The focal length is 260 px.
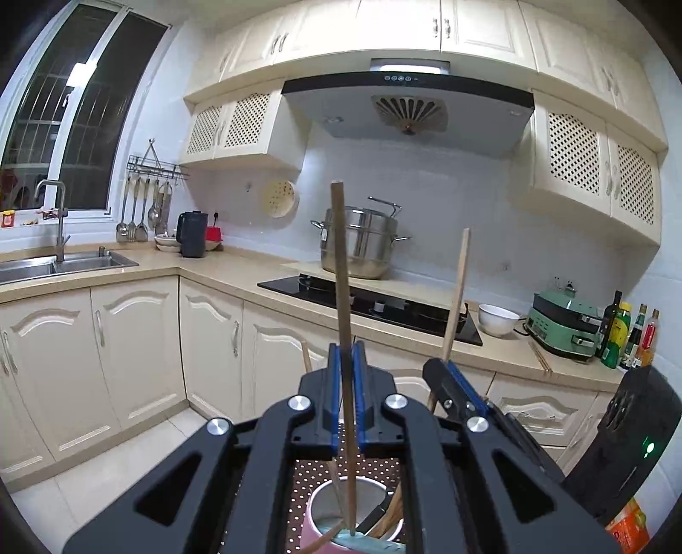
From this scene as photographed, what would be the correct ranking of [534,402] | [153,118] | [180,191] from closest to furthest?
[534,402] < [153,118] < [180,191]

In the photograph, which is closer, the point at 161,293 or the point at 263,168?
the point at 161,293

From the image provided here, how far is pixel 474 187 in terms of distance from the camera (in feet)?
3.374

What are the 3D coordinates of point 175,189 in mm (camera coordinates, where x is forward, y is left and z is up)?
(1338, 1061, 608)

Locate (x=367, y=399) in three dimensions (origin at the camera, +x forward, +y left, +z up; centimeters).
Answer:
(8.1, -0.8, -3.8)

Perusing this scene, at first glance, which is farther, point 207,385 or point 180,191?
point 180,191

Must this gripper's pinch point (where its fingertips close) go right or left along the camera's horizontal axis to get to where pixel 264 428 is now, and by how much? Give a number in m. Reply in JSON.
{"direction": "left", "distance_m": 0.023}

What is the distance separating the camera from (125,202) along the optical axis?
1.034 m

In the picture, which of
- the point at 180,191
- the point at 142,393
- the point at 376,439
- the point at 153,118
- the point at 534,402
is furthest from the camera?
the point at 180,191

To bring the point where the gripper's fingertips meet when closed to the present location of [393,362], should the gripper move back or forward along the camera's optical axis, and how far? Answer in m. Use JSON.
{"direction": "forward", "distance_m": 0.550}

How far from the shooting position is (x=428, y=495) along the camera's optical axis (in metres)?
0.041

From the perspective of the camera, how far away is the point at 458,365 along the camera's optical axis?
2.013 ft

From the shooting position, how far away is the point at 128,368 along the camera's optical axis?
76.6 centimetres

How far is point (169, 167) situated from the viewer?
1.230m

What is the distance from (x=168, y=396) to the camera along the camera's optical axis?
3.250 feet

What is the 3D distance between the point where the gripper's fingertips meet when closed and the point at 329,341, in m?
0.627

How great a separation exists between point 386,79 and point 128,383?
150.1 centimetres

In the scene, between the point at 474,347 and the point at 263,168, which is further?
the point at 263,168

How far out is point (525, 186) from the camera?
0.743 meters

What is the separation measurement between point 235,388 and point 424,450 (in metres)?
1.050

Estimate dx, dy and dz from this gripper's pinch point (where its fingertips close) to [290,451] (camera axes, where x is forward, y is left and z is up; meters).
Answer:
(-0.068, 0.015, -0.012)

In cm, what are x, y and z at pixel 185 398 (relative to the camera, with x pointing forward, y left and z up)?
(109.0, 81.7, -59.0)

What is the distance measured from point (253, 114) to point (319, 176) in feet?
1.619

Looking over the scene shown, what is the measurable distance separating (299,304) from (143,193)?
48.45 inches

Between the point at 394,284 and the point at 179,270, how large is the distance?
88.2 centimetres

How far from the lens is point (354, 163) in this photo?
1.226 m

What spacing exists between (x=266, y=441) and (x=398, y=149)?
4.327ft
